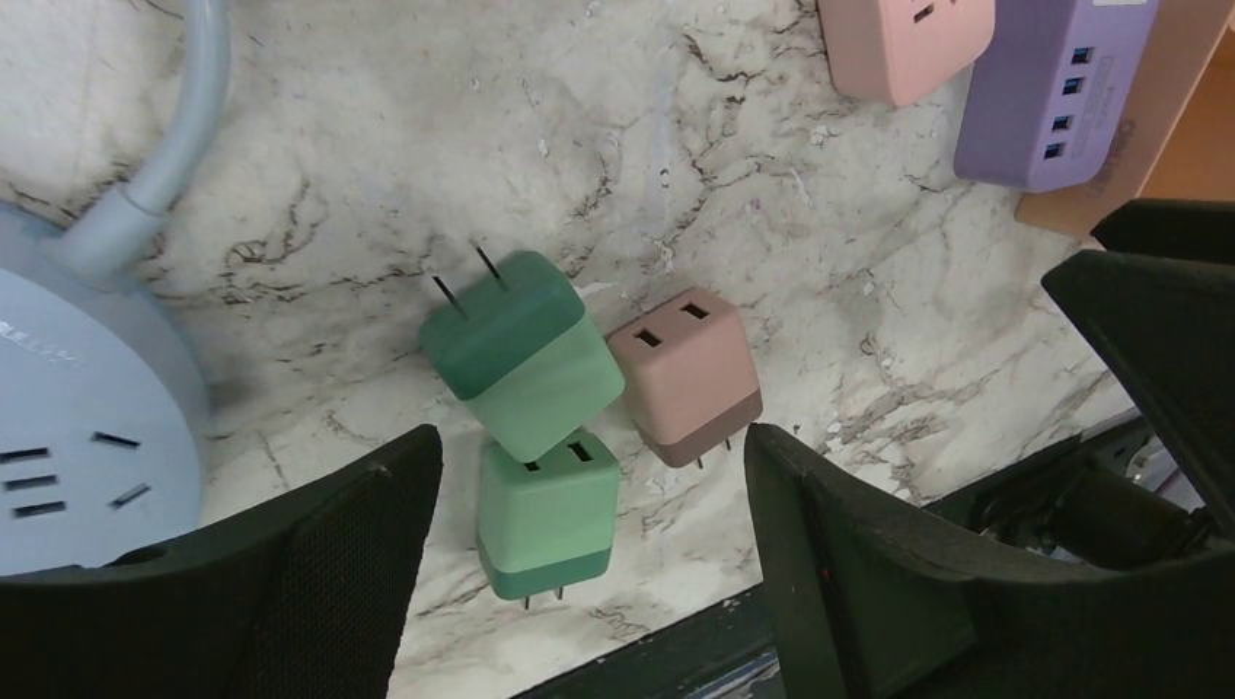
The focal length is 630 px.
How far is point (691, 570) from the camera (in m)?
0.28
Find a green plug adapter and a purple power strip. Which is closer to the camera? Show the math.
Green plug adapter: at (516, 350), depth ≈ 16.2 cm
Purple power strip: at (1056, 64), depth ≈ 20.9 cm
Compare the depths: 16.2 < 20.9
Answer: green plug adapter
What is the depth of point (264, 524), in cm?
8.4
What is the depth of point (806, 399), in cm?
27.0
